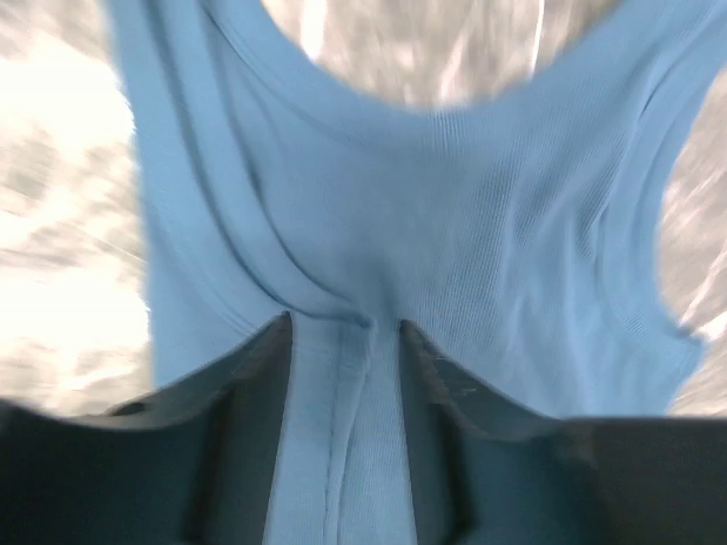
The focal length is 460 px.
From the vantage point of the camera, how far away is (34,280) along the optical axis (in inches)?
6.81

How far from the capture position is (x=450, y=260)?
0.709 feet

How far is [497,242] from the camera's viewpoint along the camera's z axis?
22.0 cm

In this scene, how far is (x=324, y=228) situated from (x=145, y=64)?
0.090 metres

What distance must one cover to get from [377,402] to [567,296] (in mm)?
113

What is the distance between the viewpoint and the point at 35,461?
3.7 cm

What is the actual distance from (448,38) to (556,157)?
0.248 ft

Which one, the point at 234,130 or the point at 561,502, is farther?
the point at 234,130

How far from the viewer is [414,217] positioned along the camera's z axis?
20.6 centimetres

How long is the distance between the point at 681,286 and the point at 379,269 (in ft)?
0.592

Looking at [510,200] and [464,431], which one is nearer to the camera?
[464,431]

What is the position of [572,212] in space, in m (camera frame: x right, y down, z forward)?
(0.104, -0.030, 0.227)

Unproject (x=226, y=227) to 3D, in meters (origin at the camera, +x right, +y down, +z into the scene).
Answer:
(-0.056, -0.018, 0.186)

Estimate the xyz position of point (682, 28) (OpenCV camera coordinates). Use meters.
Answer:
(0.153, -0.116, 0.217)

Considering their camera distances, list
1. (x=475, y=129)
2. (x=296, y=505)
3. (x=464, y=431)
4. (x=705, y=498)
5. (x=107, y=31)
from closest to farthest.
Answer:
(x=705, y=498), (x=464, y=431), (x=107, y=31), (x=475, y=129), (x=296, y=505)

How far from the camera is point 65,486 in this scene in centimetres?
4.1

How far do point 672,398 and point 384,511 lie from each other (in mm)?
188

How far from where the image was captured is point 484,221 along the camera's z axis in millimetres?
215

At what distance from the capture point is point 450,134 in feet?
0.659

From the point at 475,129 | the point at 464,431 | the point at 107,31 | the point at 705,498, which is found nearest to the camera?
the point at 705,498

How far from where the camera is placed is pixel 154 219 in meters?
0.178

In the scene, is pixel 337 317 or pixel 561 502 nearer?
pixel 561 502

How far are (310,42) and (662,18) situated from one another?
0.551 ft
